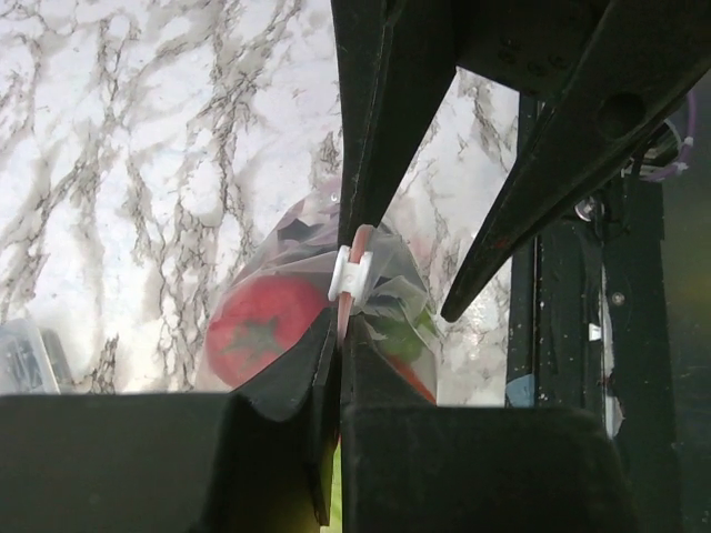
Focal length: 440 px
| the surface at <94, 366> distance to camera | 16.2 inches |
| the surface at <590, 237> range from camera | 17.6 inches |
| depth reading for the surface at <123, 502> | 1.2 inches |
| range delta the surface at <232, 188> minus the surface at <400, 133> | 13.3 inches |
